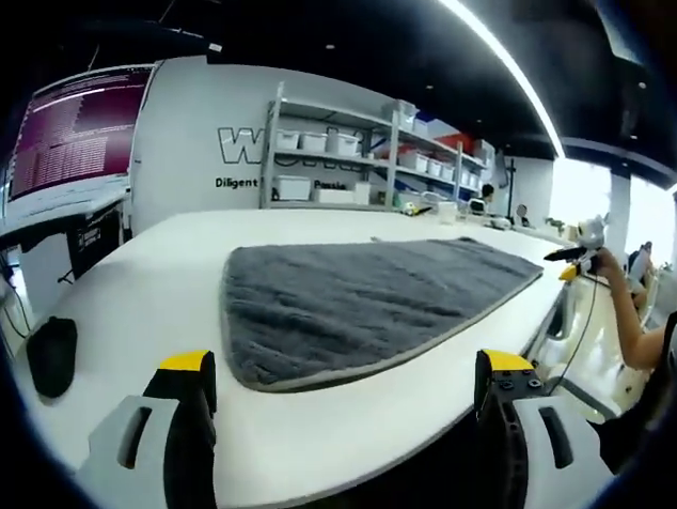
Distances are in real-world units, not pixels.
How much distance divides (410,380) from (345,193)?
2.71 meters

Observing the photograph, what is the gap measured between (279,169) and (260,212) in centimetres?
194.7

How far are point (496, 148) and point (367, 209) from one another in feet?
15.31

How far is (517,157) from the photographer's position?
448.2 cm

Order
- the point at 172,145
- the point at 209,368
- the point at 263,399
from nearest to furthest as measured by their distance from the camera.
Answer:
the point at 209,368
the point at 263,399
the point at 172,145

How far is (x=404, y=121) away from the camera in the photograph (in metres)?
2.63

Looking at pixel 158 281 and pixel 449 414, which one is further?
pixel 158 281

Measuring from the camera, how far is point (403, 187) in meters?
3.66

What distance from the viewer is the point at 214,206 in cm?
240.7

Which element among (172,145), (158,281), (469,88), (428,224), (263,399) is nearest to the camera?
(263,399)

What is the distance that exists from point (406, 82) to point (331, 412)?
12.152 feet

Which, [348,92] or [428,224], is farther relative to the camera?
[348,92]

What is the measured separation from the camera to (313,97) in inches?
100.02

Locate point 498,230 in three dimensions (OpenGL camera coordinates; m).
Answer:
(1.142, 0.172, -1.329)

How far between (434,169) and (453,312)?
11.327ft

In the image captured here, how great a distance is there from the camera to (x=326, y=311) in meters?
0.22

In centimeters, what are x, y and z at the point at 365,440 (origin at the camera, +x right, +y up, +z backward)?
(1.4, -10.2, -9.3)

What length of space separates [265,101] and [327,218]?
8.005 ft

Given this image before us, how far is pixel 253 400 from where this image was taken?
11.3cm

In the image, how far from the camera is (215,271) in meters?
0.30

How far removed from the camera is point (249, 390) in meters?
0.12

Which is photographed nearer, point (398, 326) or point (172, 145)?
point (398, 326)

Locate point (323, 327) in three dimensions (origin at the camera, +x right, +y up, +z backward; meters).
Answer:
(-0.013, -0.063, -0.187)
